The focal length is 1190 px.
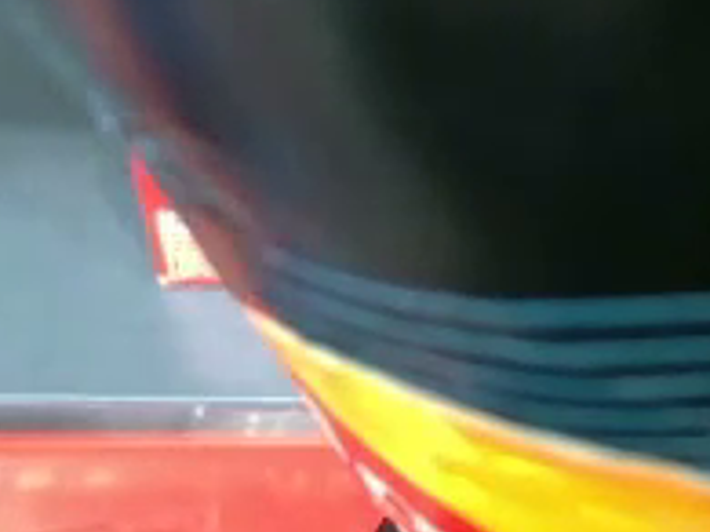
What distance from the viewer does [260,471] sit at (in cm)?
30.4

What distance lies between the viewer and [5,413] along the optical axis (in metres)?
0.309

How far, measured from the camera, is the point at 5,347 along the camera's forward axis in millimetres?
324

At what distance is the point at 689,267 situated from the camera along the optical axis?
0.133 ft

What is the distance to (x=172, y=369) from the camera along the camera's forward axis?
0.315 meters

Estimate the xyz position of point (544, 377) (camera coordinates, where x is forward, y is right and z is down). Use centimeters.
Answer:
(4.7, 0.7, 0.4)

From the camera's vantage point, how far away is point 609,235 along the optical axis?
0.041 metres

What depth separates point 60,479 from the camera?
0.306 metres

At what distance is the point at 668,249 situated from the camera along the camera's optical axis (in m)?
0.040

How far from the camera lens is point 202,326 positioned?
327mm
